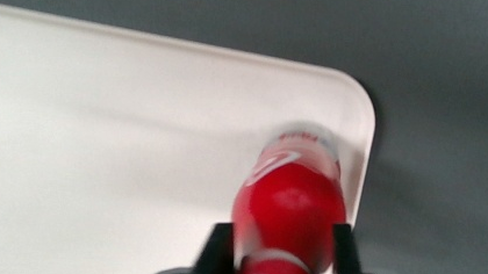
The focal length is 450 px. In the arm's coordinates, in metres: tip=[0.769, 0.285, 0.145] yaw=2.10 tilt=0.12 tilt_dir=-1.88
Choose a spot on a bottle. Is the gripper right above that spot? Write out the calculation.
Bottle: at (289, 203)
Going straight down, the gripper lands at: (275, 248)
Gap right in the image: about 0.003 m
Gap up in the image: about 0.009 m
Image right, in the arm's axes = (cos(yaw), sin(yaw)) = (cos(2.10), sin(2.10)) = (-0.505, 0.863)
Image up, in the arm's axes = (-sin(yaw), cos(yaw)) = (-0.863, -0.505)
Move = gap right * image right + gap up * image up = 0.003 * (-0.505, 0.863) + 0.009 * (-0.863, -0.505) = (-0.009, -0.002) m
Target = tip + move = (0.769, 0.285) + (-0.009, -0.002) = (0.760, 0.283) m
Distance to move = sqrt((-0.009)^2 + (-0.002)^2) = 0.009 m
Lined up (within 0.02 m)? 0.009 < 0.02, so yes
